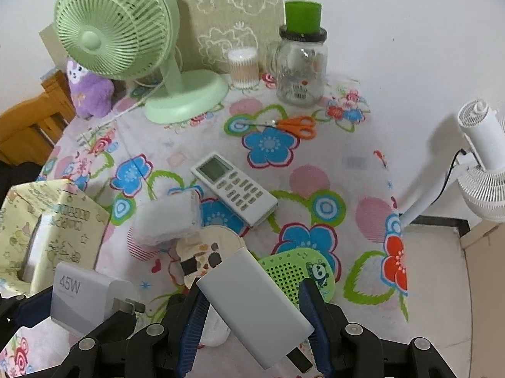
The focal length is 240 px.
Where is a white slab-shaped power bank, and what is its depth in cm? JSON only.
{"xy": [265, 321], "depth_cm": 8.4}
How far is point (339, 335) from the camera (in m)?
0.072
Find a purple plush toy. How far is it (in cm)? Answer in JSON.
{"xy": [90, 91], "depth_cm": 36.5}
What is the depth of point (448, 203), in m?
0.836
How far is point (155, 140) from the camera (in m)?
0.362
